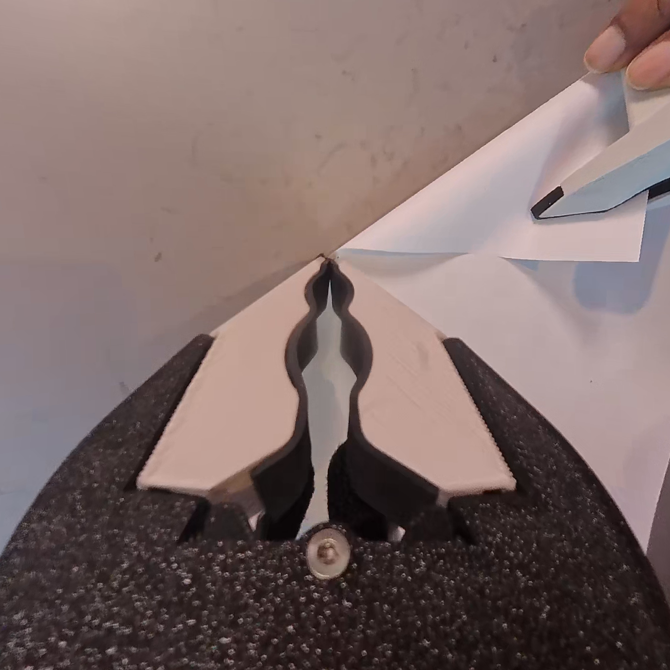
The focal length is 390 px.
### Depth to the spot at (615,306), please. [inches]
7.7 in.

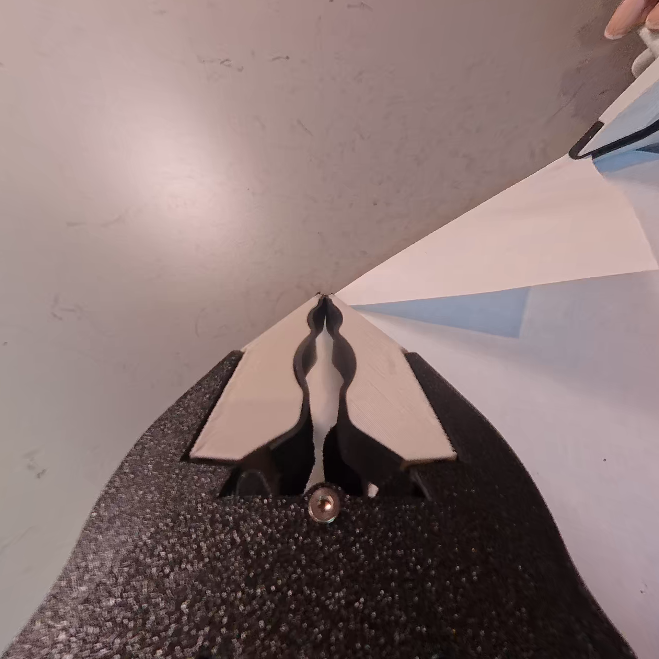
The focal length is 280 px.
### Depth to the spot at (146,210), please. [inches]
6.9 in.

